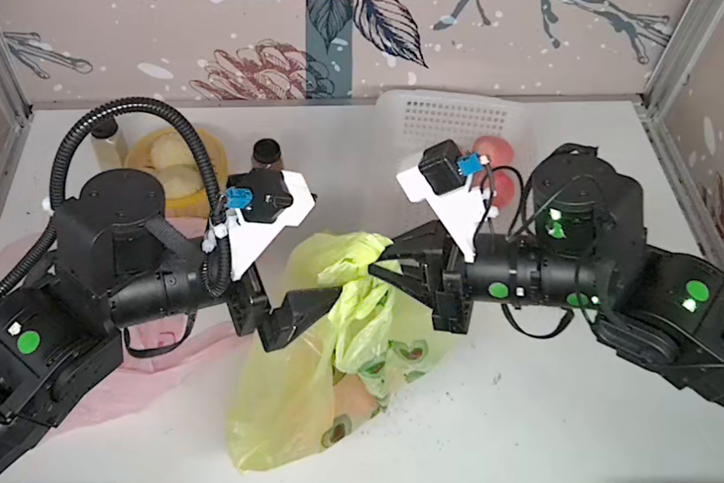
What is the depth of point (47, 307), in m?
0.464
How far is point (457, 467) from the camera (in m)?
0.833
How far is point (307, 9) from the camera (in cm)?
115.1
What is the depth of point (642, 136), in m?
1.195
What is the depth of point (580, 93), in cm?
127.3
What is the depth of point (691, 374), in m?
0.452
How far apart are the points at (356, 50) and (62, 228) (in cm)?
84.9
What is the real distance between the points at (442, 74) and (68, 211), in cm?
93.0
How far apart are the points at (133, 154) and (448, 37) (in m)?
0.588
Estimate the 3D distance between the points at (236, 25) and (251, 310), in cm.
75.5
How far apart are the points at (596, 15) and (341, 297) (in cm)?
90.2
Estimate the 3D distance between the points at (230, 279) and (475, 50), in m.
0.848
